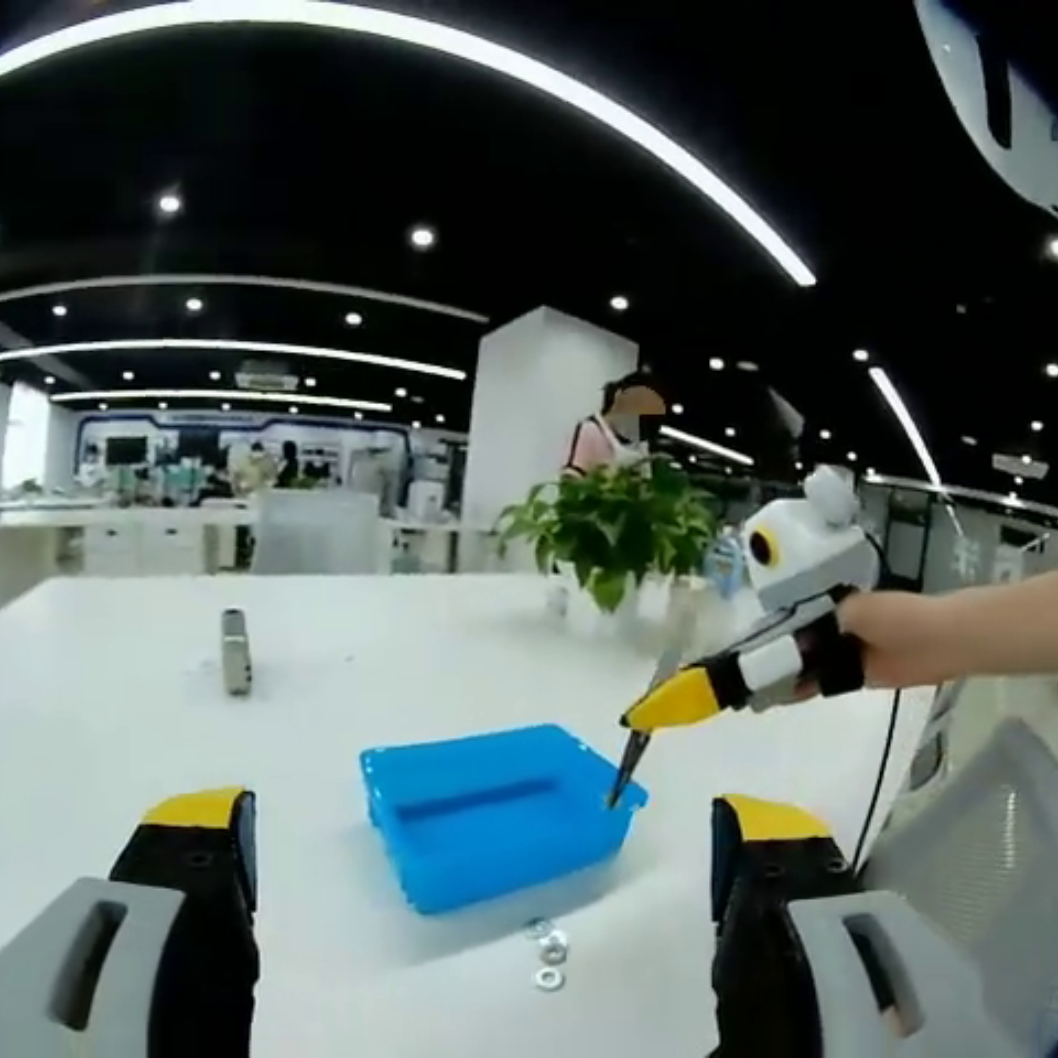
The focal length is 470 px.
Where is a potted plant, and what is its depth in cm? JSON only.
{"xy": [618, 527], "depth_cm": 69.0}
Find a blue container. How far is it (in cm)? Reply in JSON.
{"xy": [486, 816], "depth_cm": 31.4}
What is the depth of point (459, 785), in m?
0.332
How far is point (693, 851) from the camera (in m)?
0.275
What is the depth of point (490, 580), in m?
1.233
